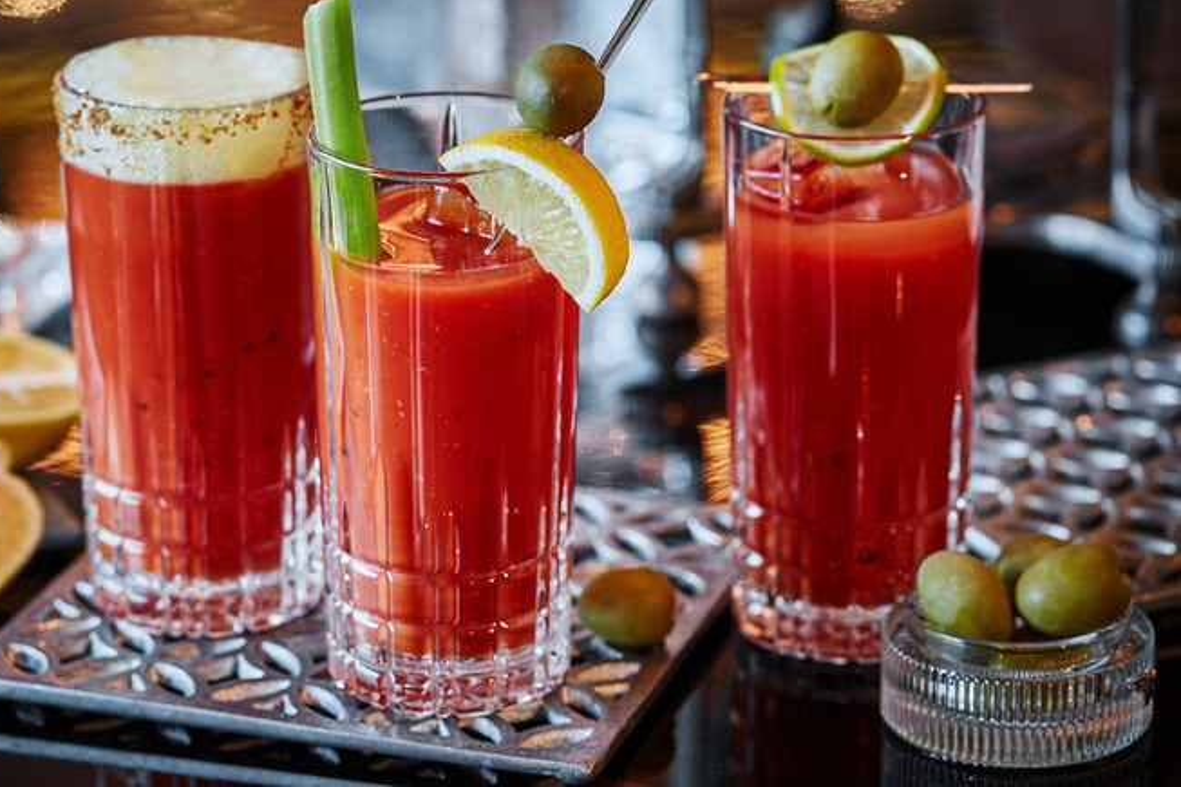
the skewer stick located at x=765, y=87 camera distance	31 inches
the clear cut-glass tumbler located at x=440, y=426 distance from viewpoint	29 inches
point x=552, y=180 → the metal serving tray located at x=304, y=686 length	6 inches
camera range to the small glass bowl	29 inches
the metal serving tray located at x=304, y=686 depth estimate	30 inches
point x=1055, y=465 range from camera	35 inches
